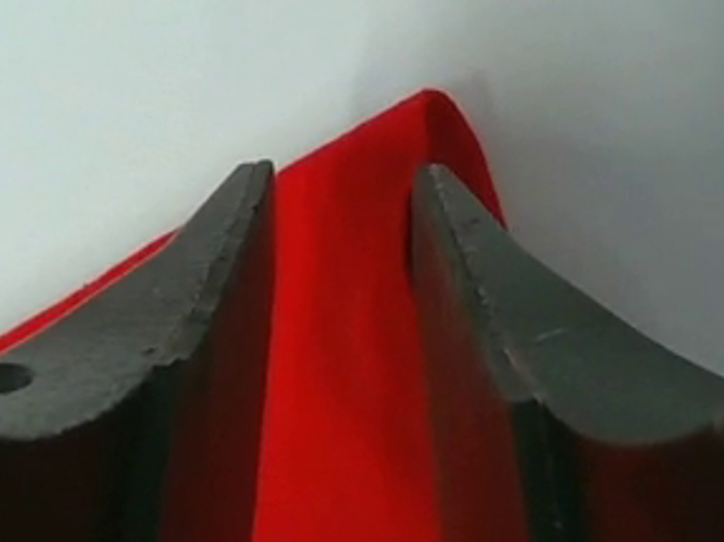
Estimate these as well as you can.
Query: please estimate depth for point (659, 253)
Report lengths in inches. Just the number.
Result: 7
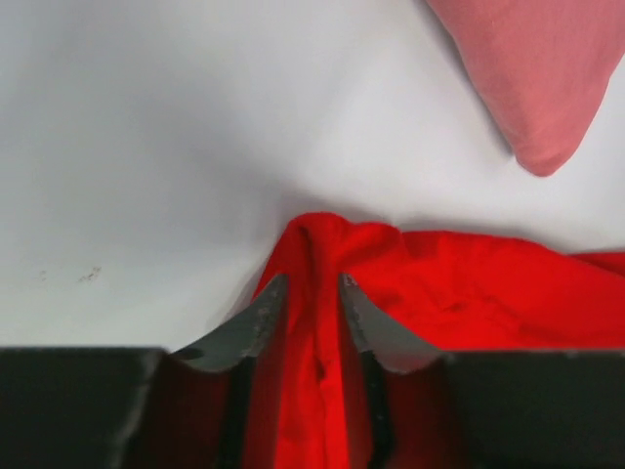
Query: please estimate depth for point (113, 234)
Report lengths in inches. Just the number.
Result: 5
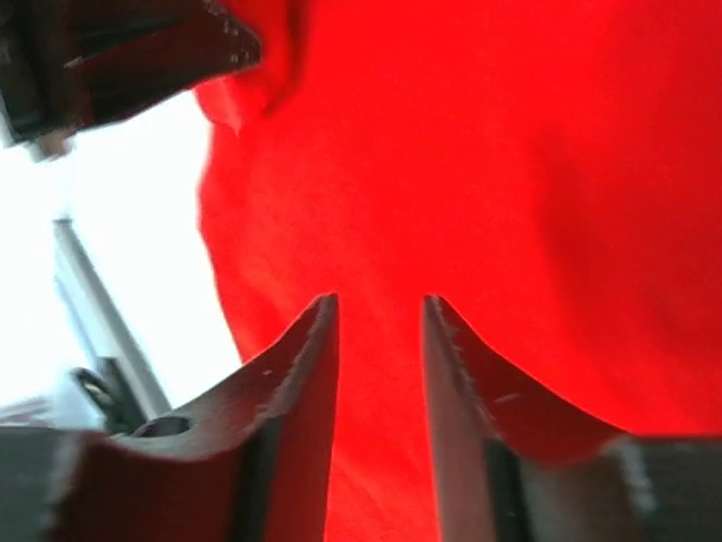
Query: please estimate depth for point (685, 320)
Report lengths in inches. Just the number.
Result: 6
